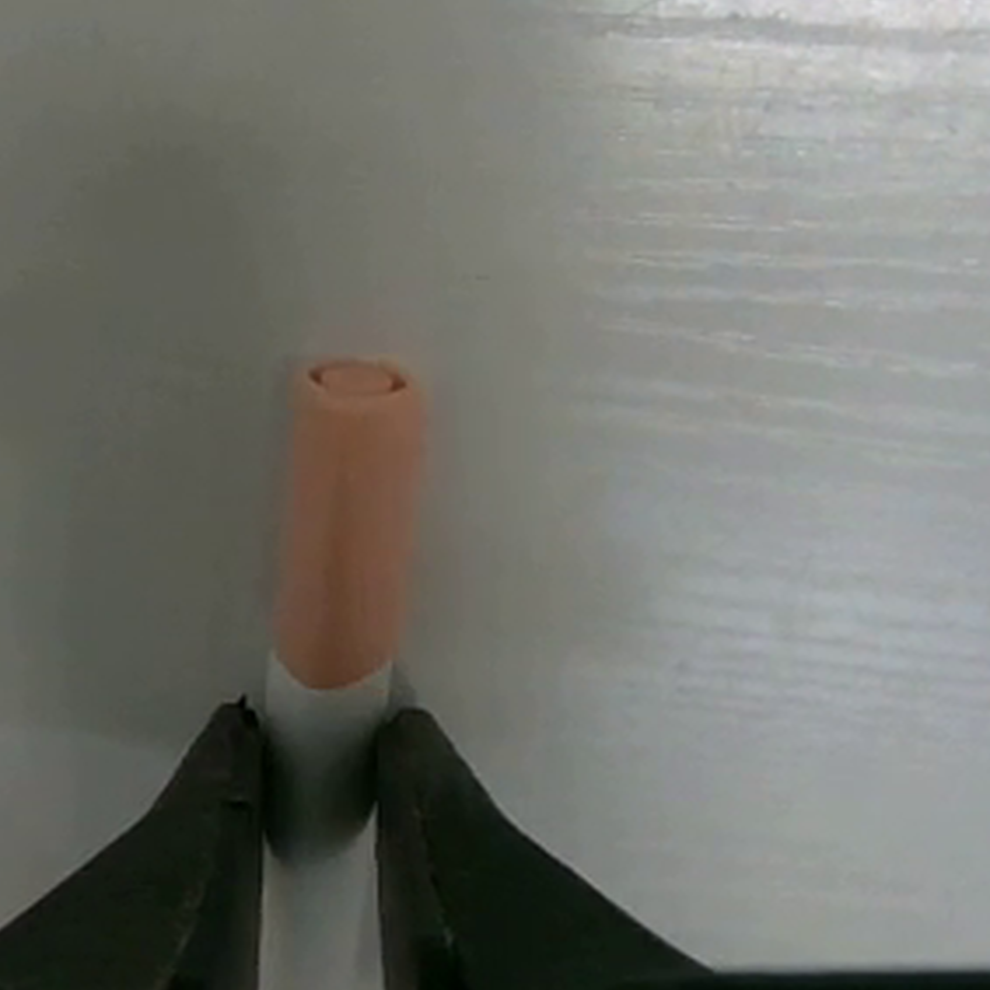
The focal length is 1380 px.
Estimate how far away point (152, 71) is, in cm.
12.1
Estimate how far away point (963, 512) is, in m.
0.135
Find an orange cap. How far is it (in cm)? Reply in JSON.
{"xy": [358, 414], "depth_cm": 12.8}
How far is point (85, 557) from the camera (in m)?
0.141
